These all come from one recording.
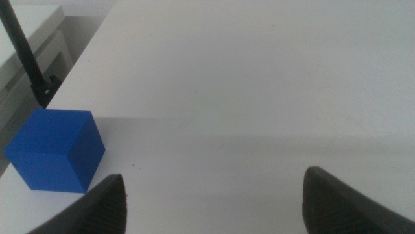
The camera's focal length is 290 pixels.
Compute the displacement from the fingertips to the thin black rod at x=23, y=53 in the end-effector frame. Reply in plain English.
From the current fingertip position, the thin black rod at x=23, y=53 is reached by moving 24.8 cm left, 0.5 cm up and 30.2 cm forward.
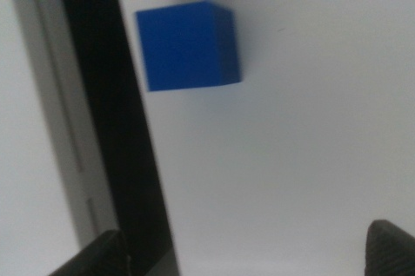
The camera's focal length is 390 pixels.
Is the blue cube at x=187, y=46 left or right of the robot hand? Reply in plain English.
Relative to my fingers, the blue cube at x=187, y=46 is on my left.
